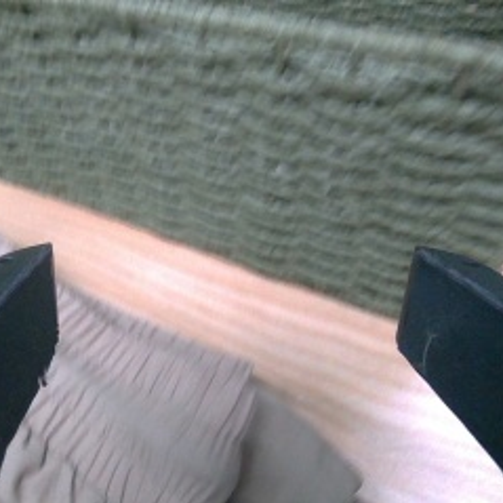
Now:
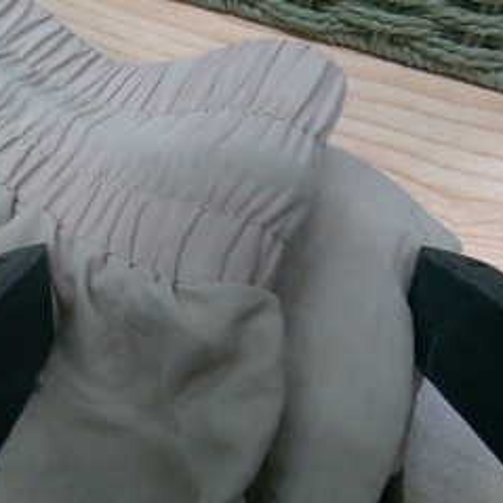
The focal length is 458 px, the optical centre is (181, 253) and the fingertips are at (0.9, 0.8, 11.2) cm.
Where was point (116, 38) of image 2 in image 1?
[127, 277]
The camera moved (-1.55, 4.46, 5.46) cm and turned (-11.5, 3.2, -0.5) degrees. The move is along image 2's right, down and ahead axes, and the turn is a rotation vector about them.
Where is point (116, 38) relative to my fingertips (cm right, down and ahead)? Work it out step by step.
Match in image 1: (127, 277)
Lens distortion: small
Without the rotation = (127, 277) rotated by (11.5, -3.2, 0.5) degrees = (100, 184)
Parallax in y = 184 − 38 = 146 px
Pixels from centre = 184 − 253 = -69 px
Depth = (focal length × move down − pixels from centre × move ahead) ÷ parallax = (458 × 4.46 − (-69) × 5.46) ÷ 146 = (2042.68 − (-376.74)) ÷ 146 = 2419.42 ÷ 146 = 16.6 cm
Right of the camera = (x − centre x) × depth ÷ focal length = (116 − 181) × 16.6 ÷ 458 = -2.4 cm
Down from the camera = (y − centre y) × depth ÷ focal length = (38 − 253) × 16.6 ÷ 458 = -7.8 cm
Offset = (right, down, depth) − fingertips = (-2.4, -7.8, 16.6) − (0.9, 0.8, 11.2) = (-3.3, -8.6, 5.4) cm
Would the fingertips close on that exact spot? no
